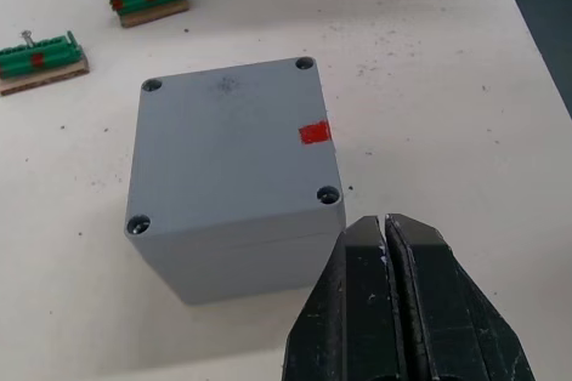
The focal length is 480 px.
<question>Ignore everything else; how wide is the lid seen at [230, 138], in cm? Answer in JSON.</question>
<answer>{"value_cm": 7.0}</answer>
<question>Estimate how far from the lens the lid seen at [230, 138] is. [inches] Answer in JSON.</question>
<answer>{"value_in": 6.8}</answer>
